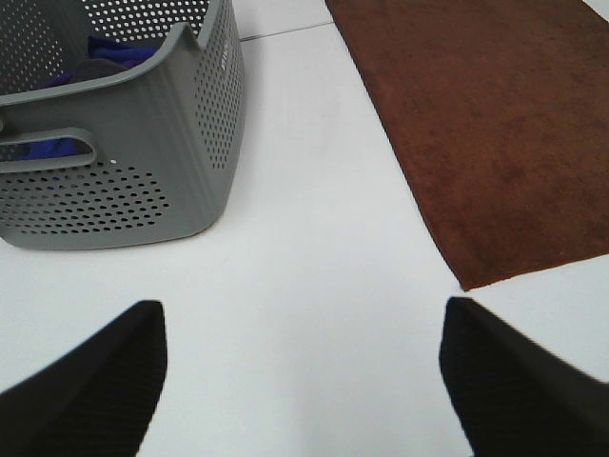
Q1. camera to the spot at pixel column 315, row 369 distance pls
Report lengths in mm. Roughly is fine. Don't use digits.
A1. three hundred seventy-two millimetres

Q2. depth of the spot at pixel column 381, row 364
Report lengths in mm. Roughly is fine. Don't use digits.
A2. three hundred seventy millimetres

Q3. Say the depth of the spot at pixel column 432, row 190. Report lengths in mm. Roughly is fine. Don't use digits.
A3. four hundred seventy-five millimetres

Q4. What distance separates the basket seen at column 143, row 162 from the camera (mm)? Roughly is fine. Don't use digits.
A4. three hundred seventy-seven millimetres

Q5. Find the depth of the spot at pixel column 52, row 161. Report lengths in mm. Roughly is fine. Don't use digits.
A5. three hundred sixty-two millimetres

